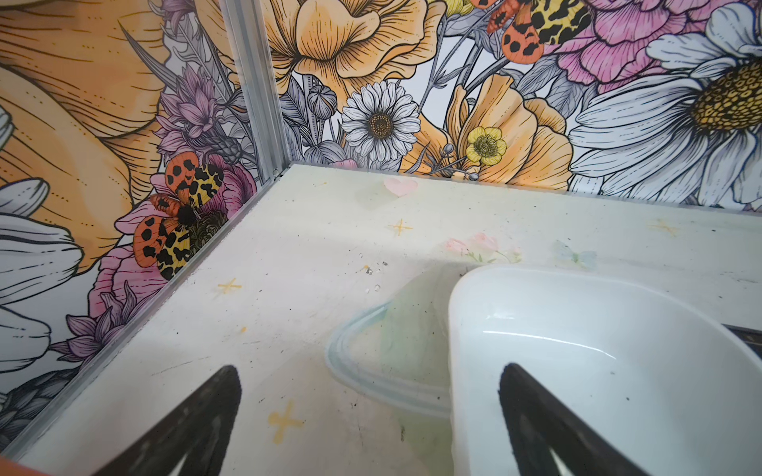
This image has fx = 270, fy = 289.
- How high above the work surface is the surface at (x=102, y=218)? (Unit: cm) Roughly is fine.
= 6
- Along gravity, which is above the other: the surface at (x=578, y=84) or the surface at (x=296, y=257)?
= surface at (x=578, y=84)
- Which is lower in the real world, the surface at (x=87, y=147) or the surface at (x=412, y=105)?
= surface at (x=412, y=105)
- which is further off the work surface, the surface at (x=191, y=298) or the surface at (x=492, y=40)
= surface at (x=492, y=40)
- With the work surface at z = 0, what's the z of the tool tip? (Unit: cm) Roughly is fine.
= 11
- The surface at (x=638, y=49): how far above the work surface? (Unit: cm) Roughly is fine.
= 16
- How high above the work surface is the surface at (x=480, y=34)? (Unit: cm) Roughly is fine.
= 17
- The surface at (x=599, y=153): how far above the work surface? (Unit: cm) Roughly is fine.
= 4
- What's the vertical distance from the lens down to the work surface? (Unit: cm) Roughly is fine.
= 21
